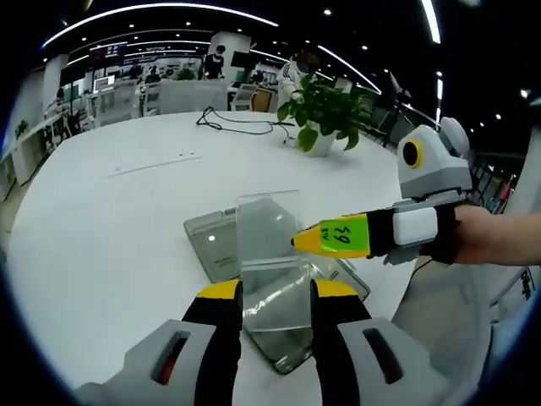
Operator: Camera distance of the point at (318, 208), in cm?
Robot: 39.5
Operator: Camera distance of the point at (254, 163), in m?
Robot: 0.491
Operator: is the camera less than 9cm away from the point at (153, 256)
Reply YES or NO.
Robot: NO.
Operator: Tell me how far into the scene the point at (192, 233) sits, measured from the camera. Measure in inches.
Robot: 9.0
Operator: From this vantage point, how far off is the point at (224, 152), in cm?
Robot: 50.7
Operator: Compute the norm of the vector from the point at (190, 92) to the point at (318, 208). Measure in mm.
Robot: 1025
